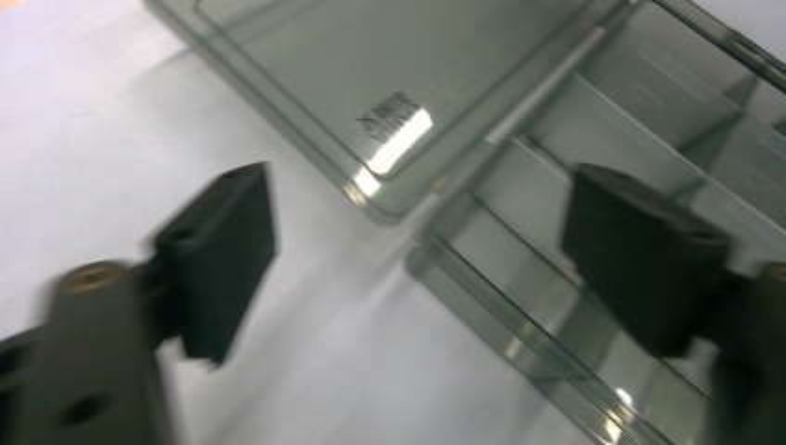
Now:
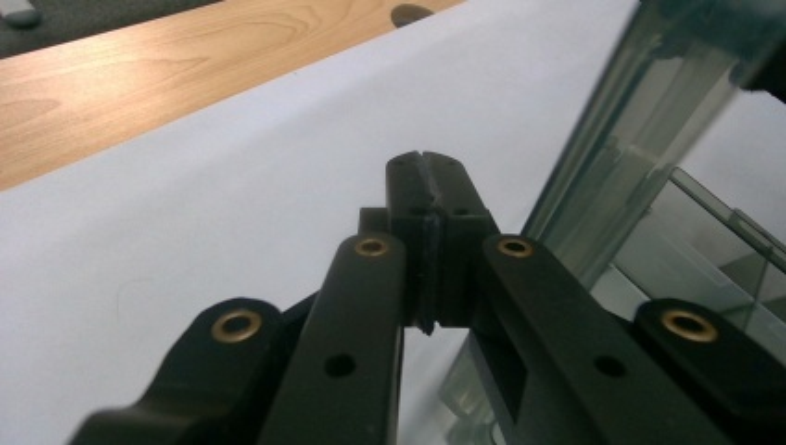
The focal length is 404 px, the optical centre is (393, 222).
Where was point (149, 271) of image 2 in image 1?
[94, 110]
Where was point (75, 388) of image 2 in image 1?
[21, 211]
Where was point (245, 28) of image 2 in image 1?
out of view
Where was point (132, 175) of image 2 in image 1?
[71, 21]
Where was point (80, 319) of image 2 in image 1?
[23, 152]
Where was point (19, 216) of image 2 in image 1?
out of view
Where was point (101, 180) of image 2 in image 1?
[36, 25]
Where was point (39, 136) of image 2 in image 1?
out of view
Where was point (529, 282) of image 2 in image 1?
on the gripper
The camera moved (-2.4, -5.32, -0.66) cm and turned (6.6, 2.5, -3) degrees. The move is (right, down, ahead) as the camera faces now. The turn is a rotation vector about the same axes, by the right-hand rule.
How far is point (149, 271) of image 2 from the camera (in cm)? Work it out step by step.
Match in image 1: (94, 110)
Lens distortion: small
With the camera's turn undone = (94, 110) rotated by (-6.6, -2.5, 3) degrees = (80, 140)
Parallax in y = 140 - 271 = -131 px
Pixels from centre = 140 - 222 = -82 px
Depth = (focal length * move down - pixels from centre * move ahead) / parallax = (404 * (-5.32) - (-82) * (-0.66)) / (-131) = (-2149.28 - 54.12) / (-131) = -2203.4 / (-131) = 16.8 cm
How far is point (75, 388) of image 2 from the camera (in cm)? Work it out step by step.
Match in image 1: (21, 211)
Lens distortion: small
With the camera's turn undone = (21, 211) rotated by (-6.6, -2.5, 3) degrees = (-13, 237)
Parallax in y = 237 - 388 = -151 px
Pixels from centre = 237 - 222 = 15 px
Depth = (focal length * move down - pixels from centre * move ahead) / parallax = (404 * (-5.32) - 15 * (-0.66)) / (-151) = (-2149.28 - (-9.9)) / (-151) = -2139.38 / (-151) = 14.2 cm
